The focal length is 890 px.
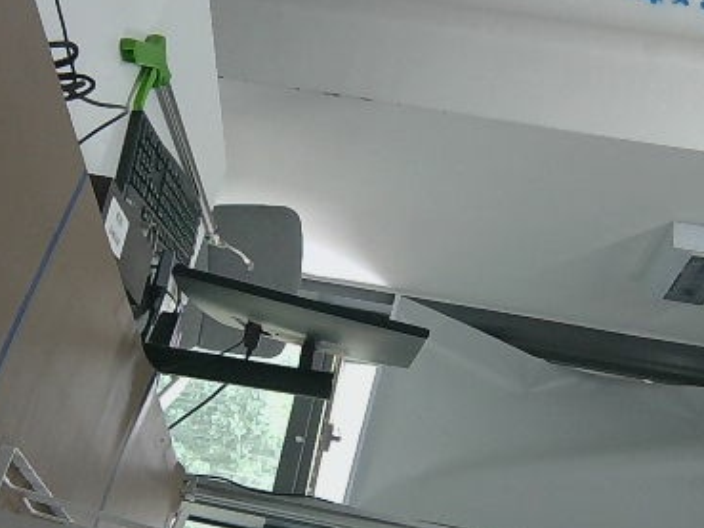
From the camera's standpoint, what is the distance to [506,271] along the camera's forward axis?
2949 millimetres

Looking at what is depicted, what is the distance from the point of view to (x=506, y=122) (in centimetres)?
239.3

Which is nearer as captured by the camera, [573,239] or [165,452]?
[165,452]

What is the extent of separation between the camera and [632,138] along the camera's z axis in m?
2.377

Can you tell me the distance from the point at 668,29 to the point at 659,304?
3.005ft

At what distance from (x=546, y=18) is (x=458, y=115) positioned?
1.320ft

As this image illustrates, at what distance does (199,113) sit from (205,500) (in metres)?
0.671

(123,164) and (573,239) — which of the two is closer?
(123,164)

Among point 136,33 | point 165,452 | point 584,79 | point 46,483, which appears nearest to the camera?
point 46,483

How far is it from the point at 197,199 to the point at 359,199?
123.6cm

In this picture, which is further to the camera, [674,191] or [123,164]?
[674,191]

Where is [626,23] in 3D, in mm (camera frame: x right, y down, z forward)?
(727, -637, 2464)

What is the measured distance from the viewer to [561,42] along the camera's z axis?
8.336 ft

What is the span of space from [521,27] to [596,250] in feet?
2.330

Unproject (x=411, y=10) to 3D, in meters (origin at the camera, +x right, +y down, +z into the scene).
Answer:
(0.164, -0.715, 2.575)

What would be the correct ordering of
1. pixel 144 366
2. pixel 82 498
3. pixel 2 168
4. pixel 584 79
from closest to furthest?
pixel 2 168, pixel 82 498, pixel 144 366, pixel 584 79

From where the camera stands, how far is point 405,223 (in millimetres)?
2846

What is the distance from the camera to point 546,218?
8.827 feet

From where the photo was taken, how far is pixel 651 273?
109.12 inches

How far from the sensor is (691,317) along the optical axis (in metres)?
2.986

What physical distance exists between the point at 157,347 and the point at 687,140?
1633 millimetres

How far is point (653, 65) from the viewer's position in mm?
2507

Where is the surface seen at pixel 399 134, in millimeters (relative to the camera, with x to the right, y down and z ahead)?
(130, -359, 2506)
